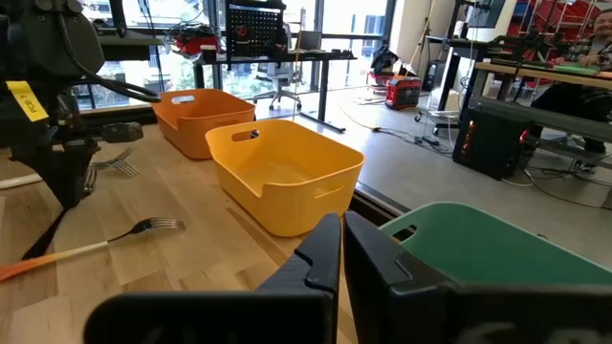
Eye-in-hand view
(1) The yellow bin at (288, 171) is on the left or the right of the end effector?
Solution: left
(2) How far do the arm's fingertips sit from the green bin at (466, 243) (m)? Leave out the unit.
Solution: 0.241
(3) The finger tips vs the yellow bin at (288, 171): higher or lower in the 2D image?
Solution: lower
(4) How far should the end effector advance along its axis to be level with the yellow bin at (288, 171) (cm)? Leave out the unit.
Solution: 37.0
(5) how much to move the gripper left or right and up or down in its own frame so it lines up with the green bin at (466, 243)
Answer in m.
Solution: right by 0.139 and down by 0.114
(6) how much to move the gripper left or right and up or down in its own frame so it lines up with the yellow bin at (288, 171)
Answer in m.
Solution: left by 0.048 and down by 0.118
